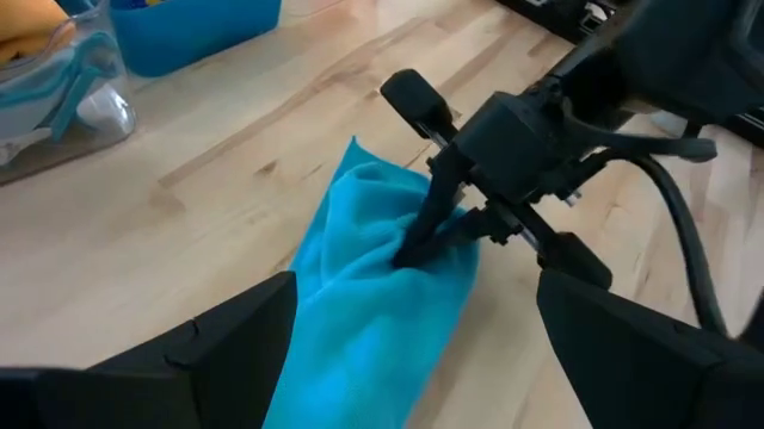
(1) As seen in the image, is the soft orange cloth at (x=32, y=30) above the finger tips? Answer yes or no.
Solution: Yes.
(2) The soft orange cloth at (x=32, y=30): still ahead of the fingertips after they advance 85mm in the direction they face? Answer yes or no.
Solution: Yes.
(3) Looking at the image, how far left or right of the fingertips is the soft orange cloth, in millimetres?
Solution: 232mm to the left.
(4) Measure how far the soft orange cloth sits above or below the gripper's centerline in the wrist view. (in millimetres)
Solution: 84mm up.
